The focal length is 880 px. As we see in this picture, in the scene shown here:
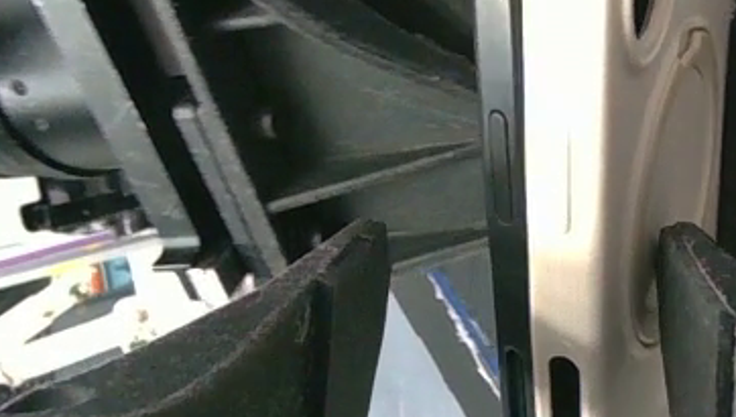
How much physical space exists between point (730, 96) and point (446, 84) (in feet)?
0.194

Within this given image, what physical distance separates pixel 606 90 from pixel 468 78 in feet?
0.204

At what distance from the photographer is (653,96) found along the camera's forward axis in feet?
0.413

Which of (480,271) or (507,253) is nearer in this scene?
(507,253)

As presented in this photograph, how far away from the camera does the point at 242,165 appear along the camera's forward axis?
0.592 ft

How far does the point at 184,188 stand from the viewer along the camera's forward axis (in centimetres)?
19.1

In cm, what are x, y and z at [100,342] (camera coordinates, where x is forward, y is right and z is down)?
(155.5, -41.3, 21.0)

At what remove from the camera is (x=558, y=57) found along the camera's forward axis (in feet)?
0.373

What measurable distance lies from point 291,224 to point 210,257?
0.071ft

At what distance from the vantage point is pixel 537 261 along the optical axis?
0.129m

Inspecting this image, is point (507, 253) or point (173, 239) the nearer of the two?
point (507, 253)

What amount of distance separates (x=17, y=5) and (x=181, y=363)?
0.131m

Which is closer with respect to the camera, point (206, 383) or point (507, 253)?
point (206, 383)

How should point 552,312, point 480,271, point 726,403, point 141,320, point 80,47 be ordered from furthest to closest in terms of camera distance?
point 141,320
point 480,271
point 80,47
point 552,312
point 726,403

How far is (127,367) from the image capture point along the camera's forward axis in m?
0.094

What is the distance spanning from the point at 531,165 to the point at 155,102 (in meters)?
0.090

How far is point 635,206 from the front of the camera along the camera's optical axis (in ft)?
0.417

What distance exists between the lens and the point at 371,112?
0.180 metres

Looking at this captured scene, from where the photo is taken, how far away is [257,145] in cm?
18.4

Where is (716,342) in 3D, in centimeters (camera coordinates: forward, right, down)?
(9.0, 3.7, 1.5)

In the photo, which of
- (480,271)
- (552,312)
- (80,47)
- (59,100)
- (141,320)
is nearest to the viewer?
(552,312)

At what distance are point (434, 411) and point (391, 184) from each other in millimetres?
313

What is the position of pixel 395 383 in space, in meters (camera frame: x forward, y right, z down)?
(0.549, 0.019, 0.105)
